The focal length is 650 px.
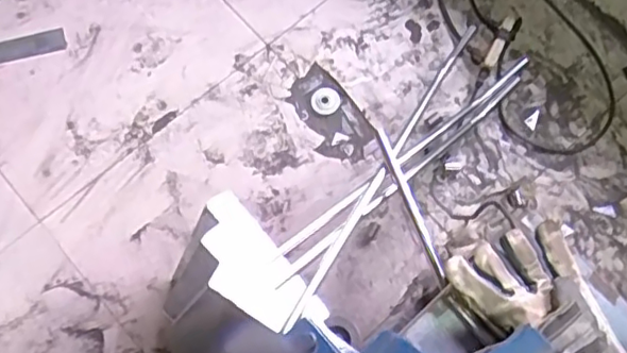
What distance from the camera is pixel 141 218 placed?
1.304 meters

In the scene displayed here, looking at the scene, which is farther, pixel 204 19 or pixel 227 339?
pixel 204 19

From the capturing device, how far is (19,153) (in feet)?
4.318

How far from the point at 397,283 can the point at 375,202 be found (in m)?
0.220

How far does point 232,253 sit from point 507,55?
74.0 cm

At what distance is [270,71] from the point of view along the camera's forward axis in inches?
53.70

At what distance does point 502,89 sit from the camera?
1346 mm

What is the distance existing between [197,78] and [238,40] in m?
0.117

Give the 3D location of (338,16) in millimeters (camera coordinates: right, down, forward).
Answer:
(53, -342, 1386)

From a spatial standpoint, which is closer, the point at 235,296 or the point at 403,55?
the point at 235,296

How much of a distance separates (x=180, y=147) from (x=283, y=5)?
14.83 inches

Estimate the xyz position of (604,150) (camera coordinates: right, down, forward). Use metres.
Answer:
(0.597, -0.054, 1.332)

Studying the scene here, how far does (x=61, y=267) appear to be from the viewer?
1259 mm

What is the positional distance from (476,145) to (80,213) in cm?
81.4

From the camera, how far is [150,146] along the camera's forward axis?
4.392 ft

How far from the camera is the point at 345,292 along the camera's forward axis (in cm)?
125.9

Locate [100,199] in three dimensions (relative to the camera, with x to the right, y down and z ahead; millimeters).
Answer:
(-430, 46, 1309)

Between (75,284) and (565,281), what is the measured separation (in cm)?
92.4

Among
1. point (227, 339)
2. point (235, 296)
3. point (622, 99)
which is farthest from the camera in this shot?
point (622, 99)

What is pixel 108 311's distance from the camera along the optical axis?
1.249m

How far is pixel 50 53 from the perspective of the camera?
137.7 centimetres

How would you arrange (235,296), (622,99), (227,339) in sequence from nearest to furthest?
(235,296) → (227,339) → (622,99)
